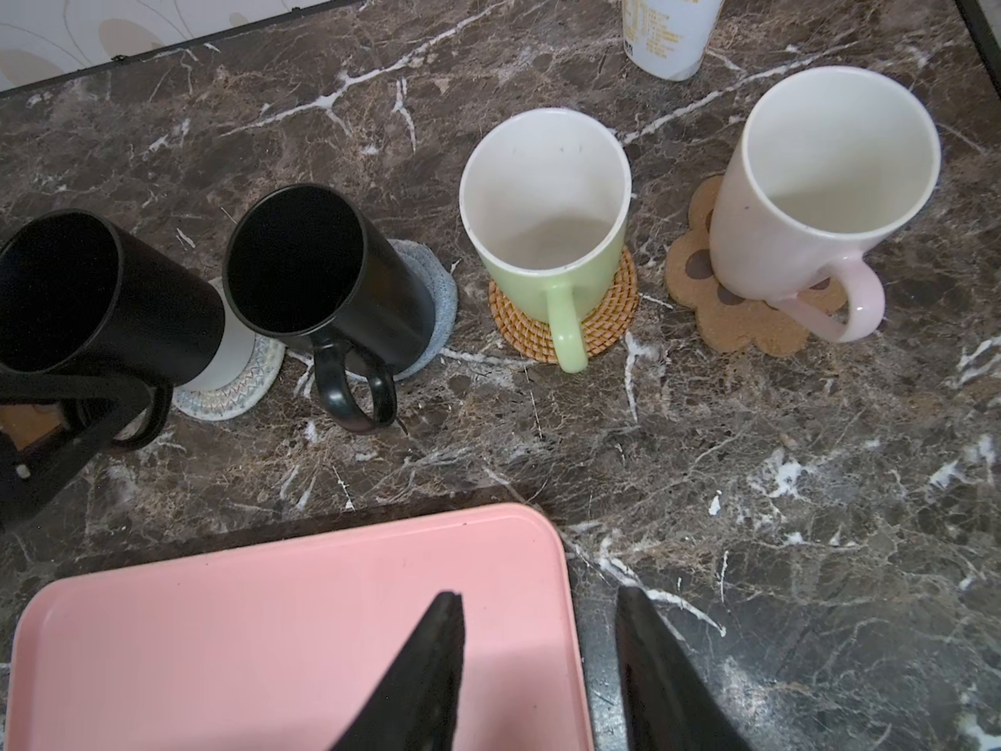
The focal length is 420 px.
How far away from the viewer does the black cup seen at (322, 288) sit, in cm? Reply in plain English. The estimated depth of the black cup seen at (322, 288) from the camera is 28.9 cm.
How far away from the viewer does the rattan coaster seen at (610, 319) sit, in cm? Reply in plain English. The estimated depth of the rattan coaster seen at (610, 319) from the camera is 29.2 cm.
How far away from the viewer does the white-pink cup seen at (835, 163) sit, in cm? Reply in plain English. The estimated depth of the white-pink cup seen at (835, 163) from the camera is 22.6 cm.
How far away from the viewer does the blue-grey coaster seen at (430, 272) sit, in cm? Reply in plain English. The estimated depth of the blue-grey coaster seen at (430, 272) from the camera is 31.4 cm.
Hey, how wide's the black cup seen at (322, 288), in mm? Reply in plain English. Side to side, the width of the black cup seen at (322, 288) is about 71 mm.
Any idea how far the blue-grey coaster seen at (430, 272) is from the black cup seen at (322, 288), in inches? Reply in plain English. A straight line from the blue-grey coaster seen at (430, 272) to the black cup seen at (322, 288) would be 2.9 in long.
